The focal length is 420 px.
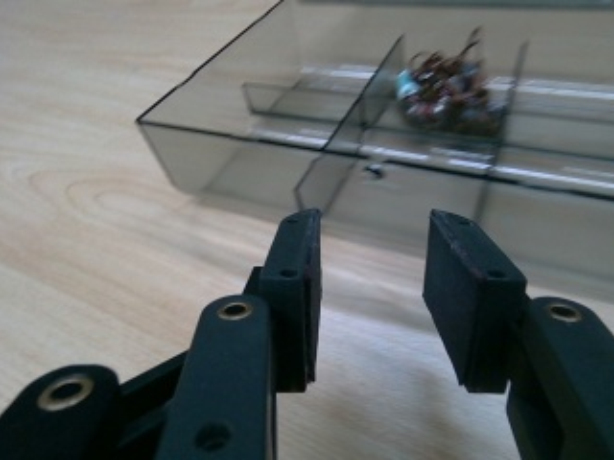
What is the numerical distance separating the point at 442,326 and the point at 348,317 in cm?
5.2

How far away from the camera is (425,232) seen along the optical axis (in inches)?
6.04

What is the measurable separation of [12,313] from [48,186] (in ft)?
0.26

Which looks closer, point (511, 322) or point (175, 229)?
point (511, 322)

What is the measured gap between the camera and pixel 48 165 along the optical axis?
0.771 ft

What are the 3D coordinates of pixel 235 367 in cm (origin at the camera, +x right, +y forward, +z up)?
(-1.0, 5.7, -1.9)

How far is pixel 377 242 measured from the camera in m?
0.15

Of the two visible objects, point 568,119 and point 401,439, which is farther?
point 568,119

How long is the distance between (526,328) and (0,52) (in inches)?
17.83

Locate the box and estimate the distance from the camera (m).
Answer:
(471, 144), 0.180 m

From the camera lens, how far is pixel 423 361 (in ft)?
0.40

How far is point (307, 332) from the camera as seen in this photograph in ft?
0.25

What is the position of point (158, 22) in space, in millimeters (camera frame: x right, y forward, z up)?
(-124, 359, 175)

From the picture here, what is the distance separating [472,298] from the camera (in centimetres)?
7.1

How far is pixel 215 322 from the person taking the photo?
0.07m

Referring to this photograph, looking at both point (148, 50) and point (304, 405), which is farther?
point (148, 50)

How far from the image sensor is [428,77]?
19.2 cm

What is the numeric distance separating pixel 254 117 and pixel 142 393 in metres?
0.18
